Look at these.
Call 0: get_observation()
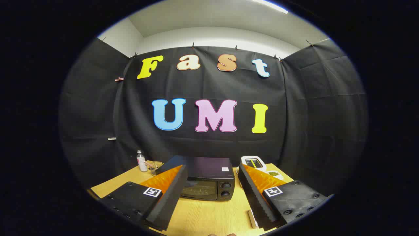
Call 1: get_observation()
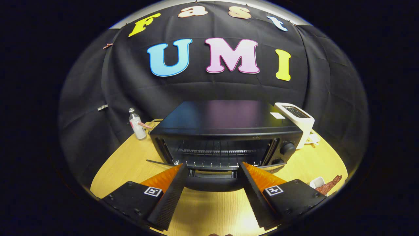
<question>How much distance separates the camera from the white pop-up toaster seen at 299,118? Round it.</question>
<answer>about 29 centimeters</answer>
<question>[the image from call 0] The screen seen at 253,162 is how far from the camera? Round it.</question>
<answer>about 53 centimeters</answer>
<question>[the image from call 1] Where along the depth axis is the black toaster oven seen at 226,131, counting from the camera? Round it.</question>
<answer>about 19 centimeters</answer>
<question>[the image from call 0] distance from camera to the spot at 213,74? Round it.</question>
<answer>about 90 centimeters</answer>
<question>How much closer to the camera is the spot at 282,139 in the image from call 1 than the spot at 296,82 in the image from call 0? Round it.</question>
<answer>65 centimeters</answer>
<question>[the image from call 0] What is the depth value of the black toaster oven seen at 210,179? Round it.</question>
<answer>about 35 centimeters</answer>
